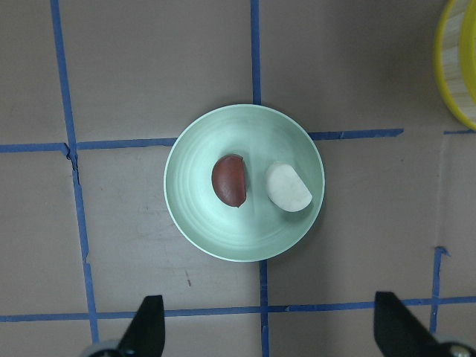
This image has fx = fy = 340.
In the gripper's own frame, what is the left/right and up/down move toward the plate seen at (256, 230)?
0.8 cm right and 4.4 cm down

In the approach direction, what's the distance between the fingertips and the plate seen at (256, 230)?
29.4 cm

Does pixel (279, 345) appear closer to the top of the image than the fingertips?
no

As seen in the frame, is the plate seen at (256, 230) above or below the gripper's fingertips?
above

